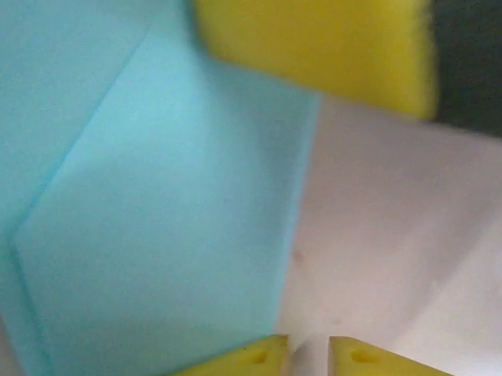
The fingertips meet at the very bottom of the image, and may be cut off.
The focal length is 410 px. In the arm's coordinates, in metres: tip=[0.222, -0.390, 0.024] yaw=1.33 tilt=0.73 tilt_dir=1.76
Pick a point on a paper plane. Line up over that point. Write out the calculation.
Paper plane: pixel (165, 226)
Going straight down, the gripper lands at: (293, 349)
Offset right in the picture ≈ -0.028 m
Offset up in the picture ≈ 0.034 m
Picture right, in the arm's axes = (cos(yaw), sin(yaw)) = (cos(1.33), sin(1.33)) = (0.238, 0.971)
Picture up, in the arm's axes = (-sin(yaw), cos(yaw)) = (-0.971, 0.238)
Move = offset right * picture right + offset up * picture up = -0.028 * (0.238, 0.971) + 0.034 * (-0.971, 0.238) = (-0.040, -0.019) m
Target = tip + move = (0.222, -0.390) + (-0.040, -0.019) = (0.182, -0.409) m
Distance to move = sqrt((-0.040)^2 + (-0.019)^2) = 0.044 m
Lined up already (within 0.02 m)? 0.044 >= 0.02, so no
